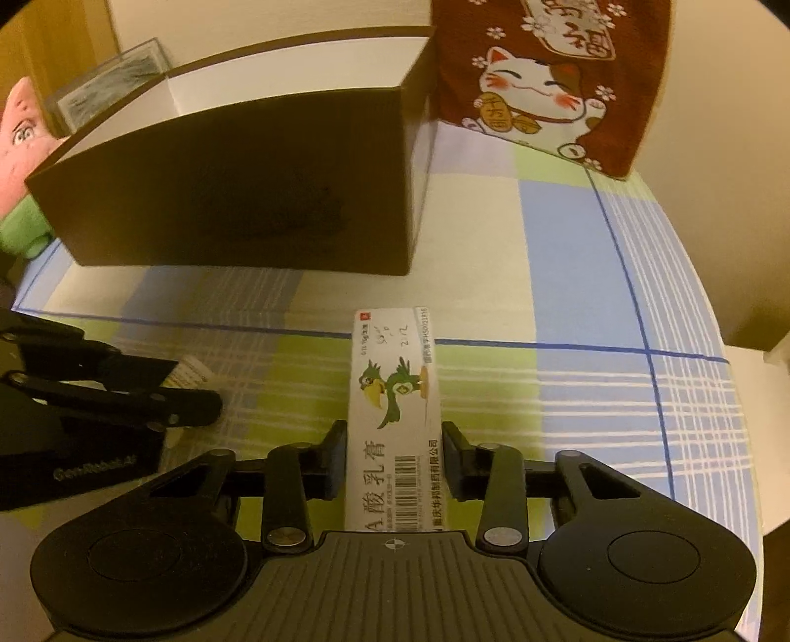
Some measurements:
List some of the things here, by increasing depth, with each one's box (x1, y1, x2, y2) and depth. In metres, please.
1. brown open box: [27, 27, 436, 275]; 0.159 m
2. red lucky cat cloth: [433, 0, 672, 178]; 0.239 m

